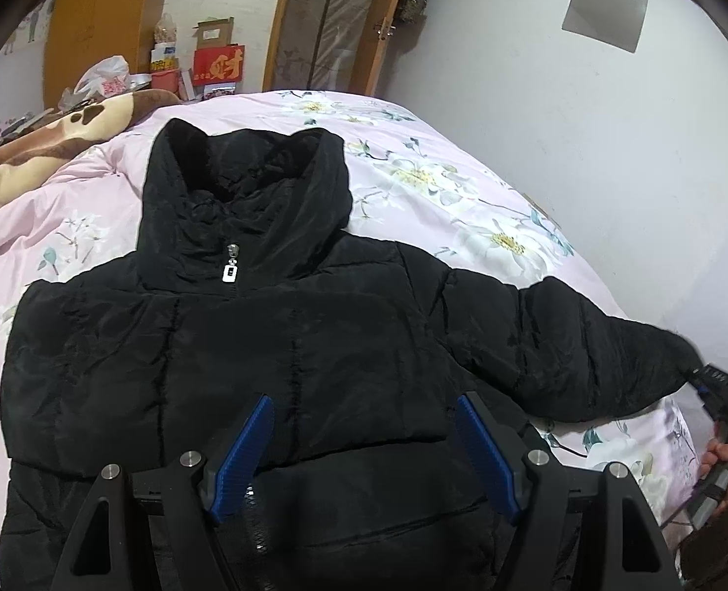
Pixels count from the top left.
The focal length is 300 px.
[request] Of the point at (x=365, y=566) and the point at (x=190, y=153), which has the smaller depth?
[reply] The point at (x=365, y=566).
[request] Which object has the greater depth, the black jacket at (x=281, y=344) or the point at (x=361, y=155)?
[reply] The point at (x=361, y=155).
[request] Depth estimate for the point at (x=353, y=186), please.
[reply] 46.6 cm.
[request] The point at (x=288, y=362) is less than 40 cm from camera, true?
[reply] Yes.
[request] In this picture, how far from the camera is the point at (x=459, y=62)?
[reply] 136.3 cm.
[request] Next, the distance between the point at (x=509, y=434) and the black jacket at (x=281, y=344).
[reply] 17.2 cm.
